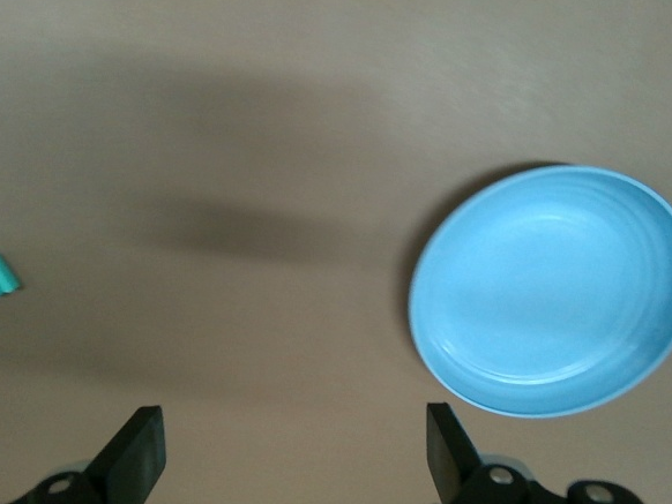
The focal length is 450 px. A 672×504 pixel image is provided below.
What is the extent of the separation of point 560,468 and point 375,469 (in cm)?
16.4

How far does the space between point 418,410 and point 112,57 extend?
1.176 feet

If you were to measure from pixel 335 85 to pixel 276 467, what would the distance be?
0.335 m

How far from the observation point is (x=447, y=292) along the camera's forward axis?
34.0 cm

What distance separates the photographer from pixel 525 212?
320 mm

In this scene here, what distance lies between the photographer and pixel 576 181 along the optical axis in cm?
30.4

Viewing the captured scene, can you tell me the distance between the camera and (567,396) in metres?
0.354

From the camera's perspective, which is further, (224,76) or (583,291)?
(583,291)

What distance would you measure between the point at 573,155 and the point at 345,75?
6.54 inches

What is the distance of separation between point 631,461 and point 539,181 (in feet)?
0.909

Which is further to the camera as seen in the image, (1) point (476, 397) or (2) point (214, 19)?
(1) point (476, 397)

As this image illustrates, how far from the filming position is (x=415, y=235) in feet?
1.089

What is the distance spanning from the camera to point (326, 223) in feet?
1.083

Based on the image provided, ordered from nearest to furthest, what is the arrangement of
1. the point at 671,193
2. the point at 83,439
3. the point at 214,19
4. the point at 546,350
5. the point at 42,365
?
the point at 214,19 < the point at 671,193 < the point at 546,350 < the point at 42,365 < the point at 83,439

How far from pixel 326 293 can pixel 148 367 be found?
16.8 cm

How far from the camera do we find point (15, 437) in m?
0.407

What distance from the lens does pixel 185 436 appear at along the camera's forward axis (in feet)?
1.315

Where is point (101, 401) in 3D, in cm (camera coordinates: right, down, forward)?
(-20.9, 13.3, 39.1)

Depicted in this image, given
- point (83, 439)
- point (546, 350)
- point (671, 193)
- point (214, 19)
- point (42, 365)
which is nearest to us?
point (214, 19)

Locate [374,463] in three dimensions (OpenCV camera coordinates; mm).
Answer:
(35, 191, 405)

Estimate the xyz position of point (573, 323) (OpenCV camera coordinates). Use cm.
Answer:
(18.3, 5.5, 34.8)

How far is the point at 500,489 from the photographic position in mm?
100

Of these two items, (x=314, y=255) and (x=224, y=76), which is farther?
(x=314, y=255)
